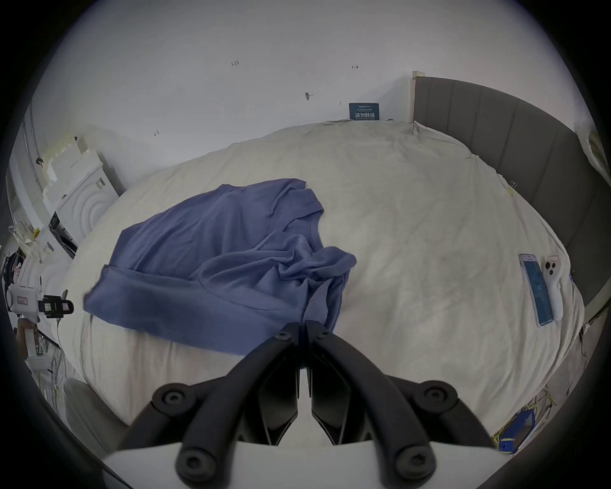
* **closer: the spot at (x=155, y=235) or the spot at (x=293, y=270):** spot at (x=293, y=270)
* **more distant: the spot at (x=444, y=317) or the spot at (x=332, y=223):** spot at (x=332, y=223)
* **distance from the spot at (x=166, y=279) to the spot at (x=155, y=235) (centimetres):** 20.7
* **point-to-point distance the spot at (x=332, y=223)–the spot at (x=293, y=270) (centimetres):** 12.2
